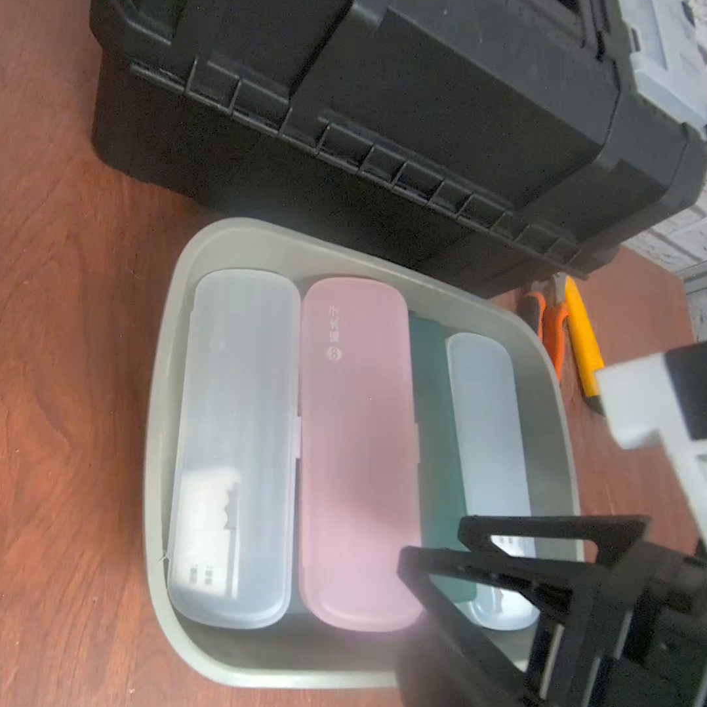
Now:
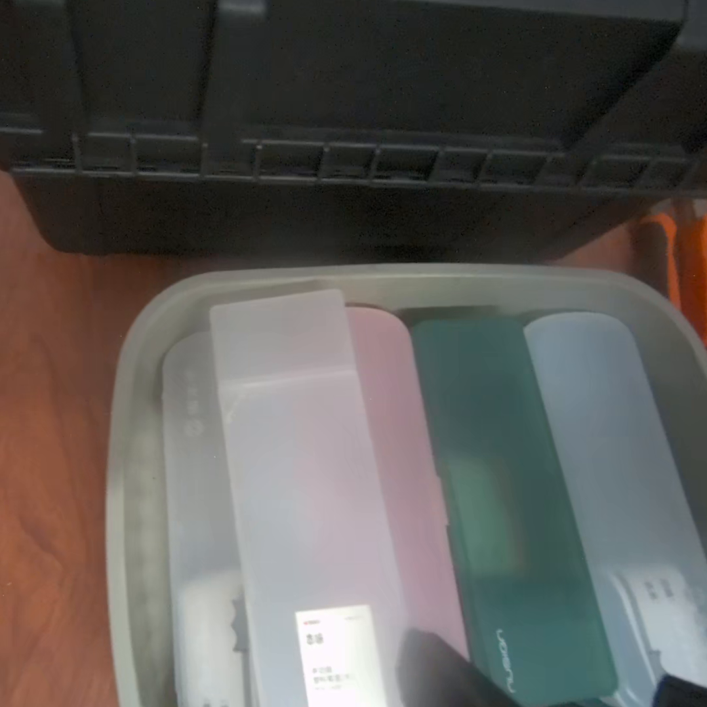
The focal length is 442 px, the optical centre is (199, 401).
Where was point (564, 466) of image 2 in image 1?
[464, 443]
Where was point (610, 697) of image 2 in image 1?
[470, 607]
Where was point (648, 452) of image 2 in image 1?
[513, 447]
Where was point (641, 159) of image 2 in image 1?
[552, 234]
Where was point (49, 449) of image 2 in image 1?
[71, 338]
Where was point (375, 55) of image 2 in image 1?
[431, 91]
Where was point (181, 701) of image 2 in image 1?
[171, 566]
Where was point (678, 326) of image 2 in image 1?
[547, 365]
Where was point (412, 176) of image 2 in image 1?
[419, 194]
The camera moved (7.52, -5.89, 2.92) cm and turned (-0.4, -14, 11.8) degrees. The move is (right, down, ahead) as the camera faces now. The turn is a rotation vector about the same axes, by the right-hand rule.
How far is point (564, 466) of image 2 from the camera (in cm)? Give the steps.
Same point in image 1: (464, 443)
Lens distortion: small
Corrected for the turn = (464, 443) rotated by (0.4, 14, -11.8) degrees = (643, 369)
Disparity in y = 369 − 466 = -97 px
Pixels from centre = 369 − 401 = -32 px
Depth = (focal length × move down − pixels from centre × move ahead) / disparity = (442 × (-5.89) − (-32) × 2.92) / (-97) = (-2603.38 − (-93.44)) / (-97) = -2509.94 / (-97) = 25.9 cm
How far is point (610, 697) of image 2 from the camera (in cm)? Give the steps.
Same point in image 1: (470, 607)
Lens distortion: small, but non-square pixels can throw off triangulation
Depth ≈ 23.3 cm
